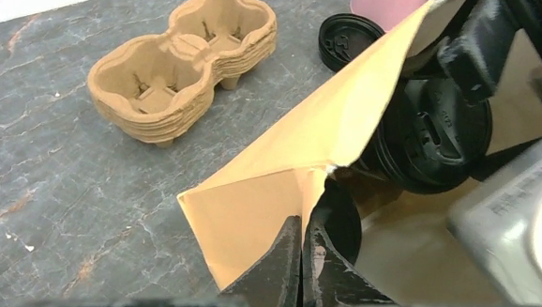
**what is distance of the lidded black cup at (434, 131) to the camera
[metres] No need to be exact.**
approximately 0.24 m

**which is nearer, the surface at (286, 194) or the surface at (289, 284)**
the surface at (289, 284)

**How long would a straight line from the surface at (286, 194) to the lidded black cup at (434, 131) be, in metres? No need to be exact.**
approximately 0.13 m

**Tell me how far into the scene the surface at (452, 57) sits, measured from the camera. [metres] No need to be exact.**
approximately 0.12 m

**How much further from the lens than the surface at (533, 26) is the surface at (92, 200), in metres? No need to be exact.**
approximately 0.26 m

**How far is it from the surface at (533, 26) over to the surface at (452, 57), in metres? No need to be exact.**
approximately 0.05 m

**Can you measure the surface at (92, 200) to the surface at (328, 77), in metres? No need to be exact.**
approximately 0.31 m

